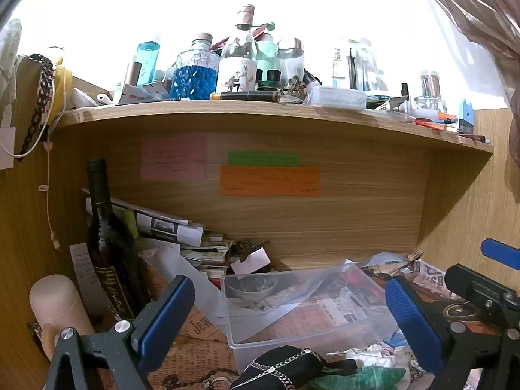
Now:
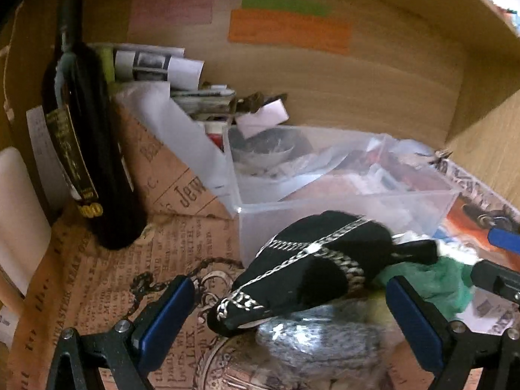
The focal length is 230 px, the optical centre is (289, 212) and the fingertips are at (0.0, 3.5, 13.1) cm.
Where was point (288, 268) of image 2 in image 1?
[258, 379]
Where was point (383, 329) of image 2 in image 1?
out of view
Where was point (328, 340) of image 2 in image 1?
out of view
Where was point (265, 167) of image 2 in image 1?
[255, 300]
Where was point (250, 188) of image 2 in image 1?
[244, 319]
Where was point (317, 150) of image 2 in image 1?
[296, 284]
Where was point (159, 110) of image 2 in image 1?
[174, 264]
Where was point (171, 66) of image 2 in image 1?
[179, 232]
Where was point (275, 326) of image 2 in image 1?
out of view
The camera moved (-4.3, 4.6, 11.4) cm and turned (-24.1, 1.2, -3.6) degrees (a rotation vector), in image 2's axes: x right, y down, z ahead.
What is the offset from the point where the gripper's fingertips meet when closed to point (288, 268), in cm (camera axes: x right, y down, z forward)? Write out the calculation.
In image 1: (258, 379)
Lens distortion: too large to triangulate
Depth ≈ 11.5 cm
Right of the camera = (x − centre x) × depth ÷ focal length = (288 − 289) × 11.5 ÷ 230 = -0.1 cm
Down from the camera = (y − centre y) × depth ÷ focal length = (268 − 212) × 11.5 ÷ 230 = 2.8 cm
From the fingertips = (right, down, depth) − fingertips = (-0.1, 2.8, 11.5) − (0.0, 3.5, 13.1) = (-0.1, -0.7, -1.6) cm
Between the fingers? maybe
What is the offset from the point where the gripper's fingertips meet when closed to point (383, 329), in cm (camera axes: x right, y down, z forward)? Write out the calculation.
In image 1: out of view, so can't triangulate
Depth ≈ 12.5 cm
Right of the camera ≈ 6.1 cm
Down from the camera ≈ 7.6 cm
From the fingertips = (right, down, depth) − fingertips = (6.1, 7.6, 12.5) − (0.0, 3.5, 13.1) = (6.1, 4.1, -0.6) cm
Between the fingers? no
